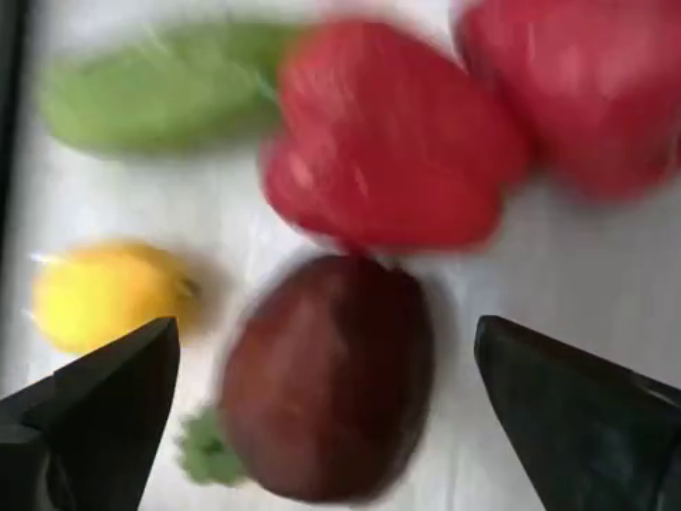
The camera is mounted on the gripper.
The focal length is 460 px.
quick one: does the lemon at pixel (115, 286) move right or left to get to the red fruit at pixel (399, 158)?
Right
Should the gripper move up or down in the image if it needs to get closer to the red fruit at pixel (399, 158)?
Up
